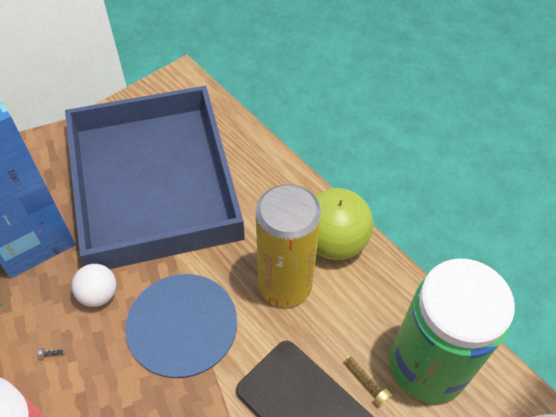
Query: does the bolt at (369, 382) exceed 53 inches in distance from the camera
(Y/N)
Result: N
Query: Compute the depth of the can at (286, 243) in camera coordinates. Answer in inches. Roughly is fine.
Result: Looks like 20 inches.
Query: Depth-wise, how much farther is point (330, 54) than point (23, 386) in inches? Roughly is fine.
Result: Depth difference is 54 inches.
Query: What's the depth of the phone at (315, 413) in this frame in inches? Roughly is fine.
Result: It's 21 inches away.
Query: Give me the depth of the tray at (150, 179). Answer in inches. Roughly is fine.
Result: Depth: 27 inches.
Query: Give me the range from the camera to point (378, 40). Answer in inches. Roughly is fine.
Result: 77 inches, roughly.
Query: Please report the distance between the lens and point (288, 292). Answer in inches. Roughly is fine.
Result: It's 23 inches away.
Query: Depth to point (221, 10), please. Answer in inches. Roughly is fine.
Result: I'd estimate 80 inches.
